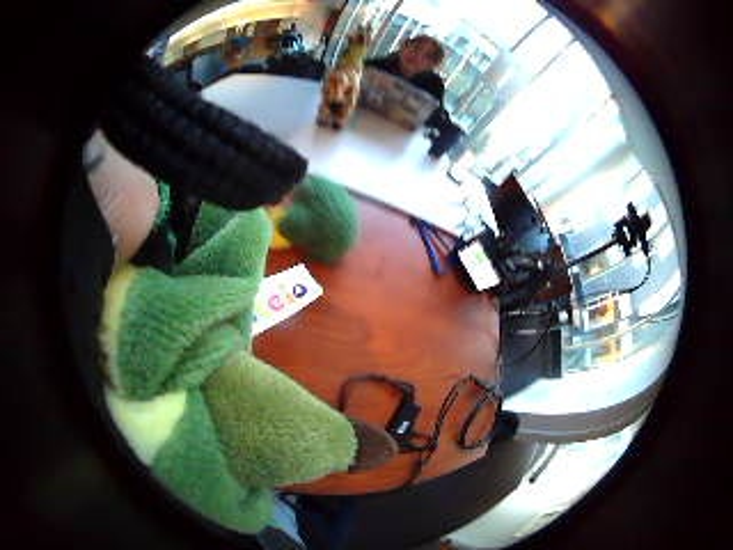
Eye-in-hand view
Q1. How far are the surface at (473, 255) and the surface at (399, 248) from each other?
A1. 17.4 centimetres

Q2. What's the z-distance of the surface at (447, 200) from the camera?
A2. 49.6 centimetres

Q3. Check whether the surface at (353, 134) lies at a greater depth than the surface at (473, 255). Return a boolean.
A3. true

